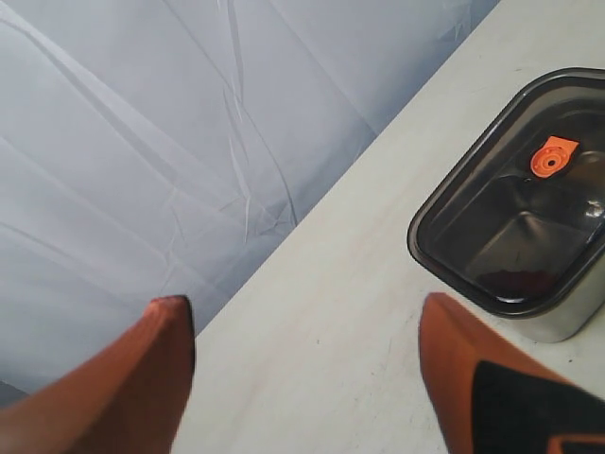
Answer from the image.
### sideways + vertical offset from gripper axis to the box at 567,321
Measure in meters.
0.184 metres to the right / 0.119 metres down

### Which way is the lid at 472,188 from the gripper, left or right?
right

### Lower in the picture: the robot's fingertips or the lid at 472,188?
the robot's fingertips

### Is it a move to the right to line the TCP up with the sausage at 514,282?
yep

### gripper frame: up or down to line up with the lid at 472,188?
down

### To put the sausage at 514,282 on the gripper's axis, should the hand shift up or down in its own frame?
down

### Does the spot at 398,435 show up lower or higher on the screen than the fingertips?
lower

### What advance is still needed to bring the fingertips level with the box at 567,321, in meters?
roughly 0.178 metres

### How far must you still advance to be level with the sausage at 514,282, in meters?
roughly 0.230 metres

